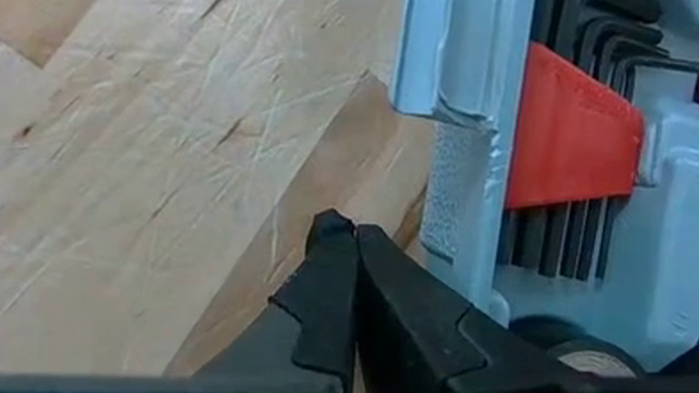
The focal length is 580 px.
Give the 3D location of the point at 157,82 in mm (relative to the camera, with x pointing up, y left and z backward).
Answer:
(24, 40, -115)

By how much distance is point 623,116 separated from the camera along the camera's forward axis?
103 millimetres

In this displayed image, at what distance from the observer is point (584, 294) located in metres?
0.11

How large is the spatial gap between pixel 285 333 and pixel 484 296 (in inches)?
1.50

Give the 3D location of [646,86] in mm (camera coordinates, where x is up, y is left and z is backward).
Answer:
(21, -55, -110)

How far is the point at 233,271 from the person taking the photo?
0.13 m

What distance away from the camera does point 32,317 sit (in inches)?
4.41

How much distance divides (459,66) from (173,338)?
0.08 m

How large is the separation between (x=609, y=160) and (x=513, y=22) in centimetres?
3.3

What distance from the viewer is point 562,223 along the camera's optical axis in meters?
0.10

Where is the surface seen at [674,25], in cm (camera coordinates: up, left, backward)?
(3.2, -6.0, -11.0)

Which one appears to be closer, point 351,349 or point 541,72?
point 351,349

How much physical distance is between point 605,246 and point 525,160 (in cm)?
2.7

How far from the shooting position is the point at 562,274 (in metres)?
0.11

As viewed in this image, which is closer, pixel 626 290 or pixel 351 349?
pixel 351 349

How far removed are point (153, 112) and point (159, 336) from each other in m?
0.05

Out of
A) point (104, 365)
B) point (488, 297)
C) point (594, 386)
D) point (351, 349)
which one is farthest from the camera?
point (104, 365)

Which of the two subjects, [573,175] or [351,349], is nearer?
[351,349]

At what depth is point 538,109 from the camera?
0.10m

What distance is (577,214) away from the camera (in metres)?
0.10

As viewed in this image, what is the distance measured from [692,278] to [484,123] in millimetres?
51

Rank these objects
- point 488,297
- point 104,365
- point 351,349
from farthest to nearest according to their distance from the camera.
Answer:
point 104,365
point 488,297
point 351,349

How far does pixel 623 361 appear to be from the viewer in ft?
0.35
